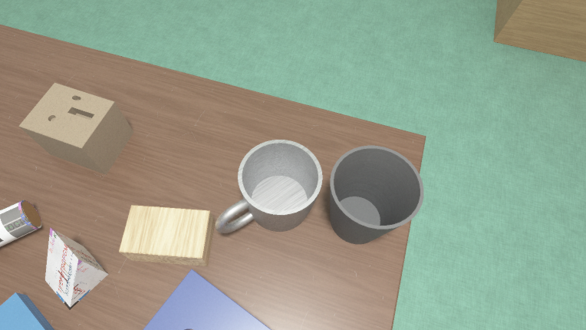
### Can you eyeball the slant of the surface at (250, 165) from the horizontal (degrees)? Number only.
86

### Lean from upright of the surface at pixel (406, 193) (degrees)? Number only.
8

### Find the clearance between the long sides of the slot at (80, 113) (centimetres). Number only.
0.8

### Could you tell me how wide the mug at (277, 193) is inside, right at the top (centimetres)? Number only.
7.1

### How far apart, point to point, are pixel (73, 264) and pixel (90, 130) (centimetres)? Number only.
13.5

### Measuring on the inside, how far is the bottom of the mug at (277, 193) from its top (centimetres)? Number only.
6.0

